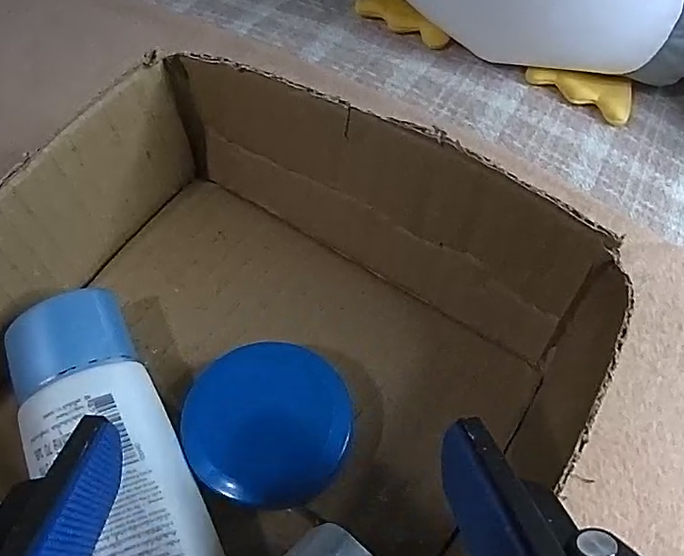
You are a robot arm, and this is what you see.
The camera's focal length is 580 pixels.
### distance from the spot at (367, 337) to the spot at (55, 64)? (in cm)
~23.9 centimeters.

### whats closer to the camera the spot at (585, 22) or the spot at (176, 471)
The spot at (176, 471).

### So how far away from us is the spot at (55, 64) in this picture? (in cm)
~28.6 centimeters.

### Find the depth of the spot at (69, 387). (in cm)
~15.3 centimeters.

